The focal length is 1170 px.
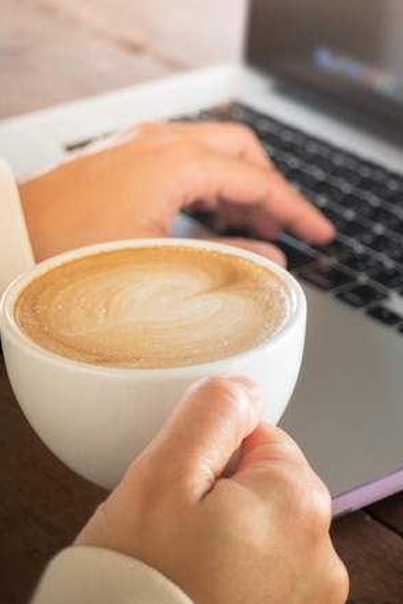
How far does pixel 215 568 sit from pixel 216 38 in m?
0.92

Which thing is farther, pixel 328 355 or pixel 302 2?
pixel 302 2

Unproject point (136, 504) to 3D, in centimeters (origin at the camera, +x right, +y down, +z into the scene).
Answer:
(-2, 7, 41)

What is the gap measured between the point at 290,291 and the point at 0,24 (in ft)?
2.78

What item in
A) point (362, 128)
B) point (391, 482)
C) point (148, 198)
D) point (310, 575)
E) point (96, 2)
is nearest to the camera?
point (310, 575)

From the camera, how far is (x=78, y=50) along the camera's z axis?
3.91 feet

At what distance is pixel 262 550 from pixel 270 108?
2.12ft

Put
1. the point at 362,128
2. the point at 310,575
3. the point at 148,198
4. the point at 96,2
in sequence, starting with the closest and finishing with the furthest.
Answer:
the point at 310,575 < the point at 148,198 < the point at 362,128 < the point at 96,2

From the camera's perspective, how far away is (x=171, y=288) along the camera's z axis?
1.68 ft

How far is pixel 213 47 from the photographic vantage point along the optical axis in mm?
1214

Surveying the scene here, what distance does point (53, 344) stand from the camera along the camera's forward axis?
1.52ft

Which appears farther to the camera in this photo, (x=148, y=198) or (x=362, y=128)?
(x=362, y=128)

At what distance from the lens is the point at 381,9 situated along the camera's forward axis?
0.96m

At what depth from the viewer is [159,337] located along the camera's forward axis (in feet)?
1.57

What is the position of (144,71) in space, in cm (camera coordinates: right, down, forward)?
(-6, -22, 114)

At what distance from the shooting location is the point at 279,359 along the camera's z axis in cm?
46

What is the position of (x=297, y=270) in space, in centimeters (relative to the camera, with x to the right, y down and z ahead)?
(6, -2, 73)

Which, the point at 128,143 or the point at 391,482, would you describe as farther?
the point at 128,143

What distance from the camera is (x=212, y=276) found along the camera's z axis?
0.53m

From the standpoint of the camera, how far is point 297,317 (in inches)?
18.6

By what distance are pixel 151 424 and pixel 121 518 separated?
0.16 ft

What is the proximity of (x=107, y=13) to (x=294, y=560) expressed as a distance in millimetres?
977

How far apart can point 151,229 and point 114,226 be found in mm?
28
